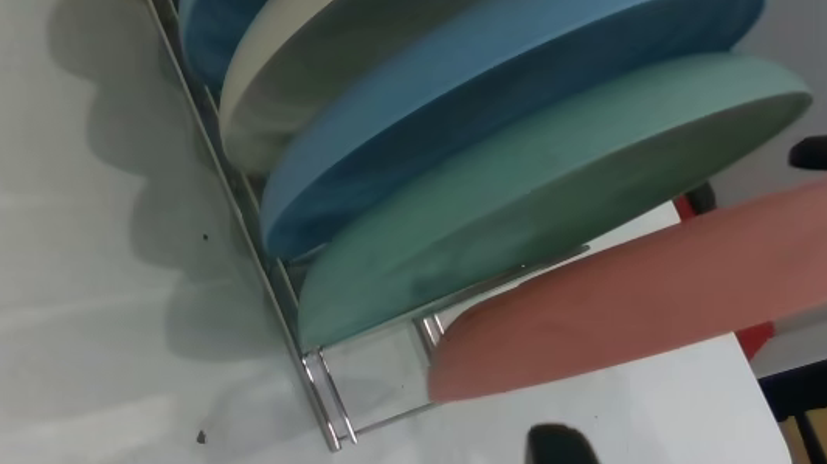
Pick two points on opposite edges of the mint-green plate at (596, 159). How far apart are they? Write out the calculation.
Real size ~ 15.9 cm
Opposite edges: (299, 313), (777, 65)
Size in pixels = sqrt((777 - 299)**2 + (313 - 65)**2) = 539 px
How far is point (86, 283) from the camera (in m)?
0.31
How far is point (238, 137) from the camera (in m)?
0.31
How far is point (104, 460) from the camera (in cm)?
29.3
